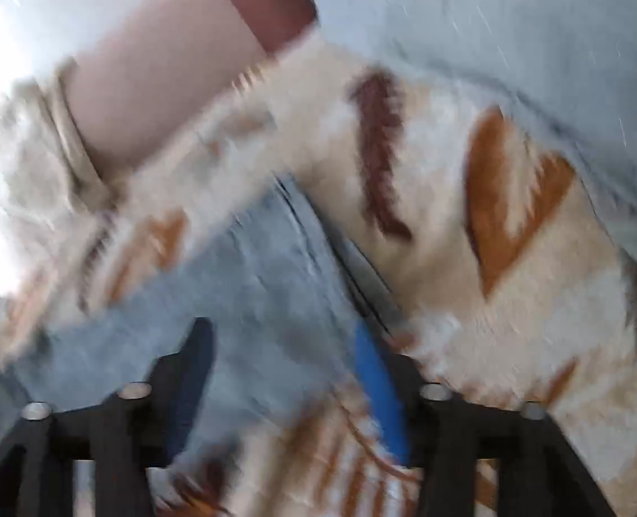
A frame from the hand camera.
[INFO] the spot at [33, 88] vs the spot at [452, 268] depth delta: 20.5 centimetres
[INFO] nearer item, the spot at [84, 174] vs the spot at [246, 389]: the spot at [246, 389]
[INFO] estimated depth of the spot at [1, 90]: 50.3 centimetres
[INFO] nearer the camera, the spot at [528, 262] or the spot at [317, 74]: the spot at [528, 262]
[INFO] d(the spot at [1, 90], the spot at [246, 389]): 93.4 centimetres
